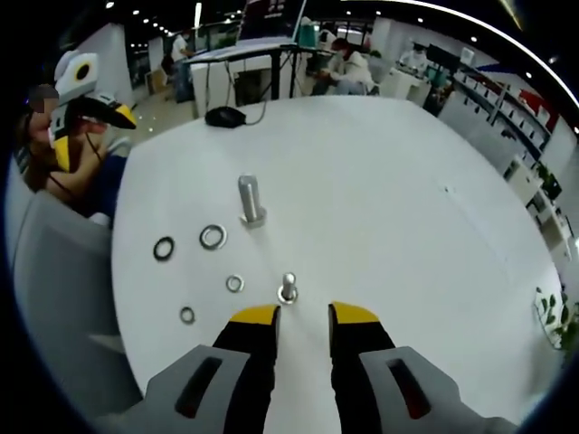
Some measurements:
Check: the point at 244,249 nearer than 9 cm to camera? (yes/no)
no

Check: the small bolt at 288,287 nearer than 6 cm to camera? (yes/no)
no

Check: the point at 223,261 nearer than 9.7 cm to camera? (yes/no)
no

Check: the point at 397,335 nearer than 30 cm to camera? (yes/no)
yes

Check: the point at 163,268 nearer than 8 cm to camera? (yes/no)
no

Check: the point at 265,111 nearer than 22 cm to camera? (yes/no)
no

